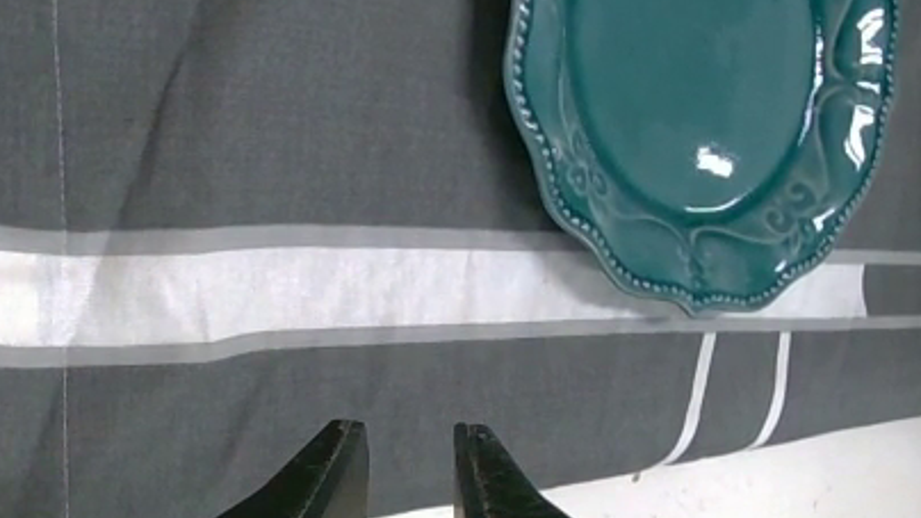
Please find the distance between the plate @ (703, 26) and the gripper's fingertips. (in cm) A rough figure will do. 26
